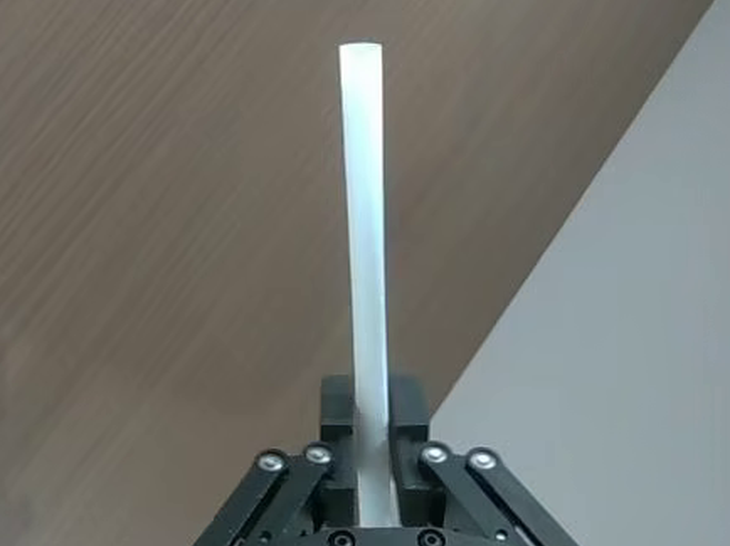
Measured from the camera, the closer of the surface at (515, 31) and the surface at (448, 12) is the surface at (448, 12).
In camera coordinates, the surface at (42, 483) has a depth of 37.9 centimeters.
Seen from the camera, the surface at (330, 68) lies at a depth of 39.0 centimeters.
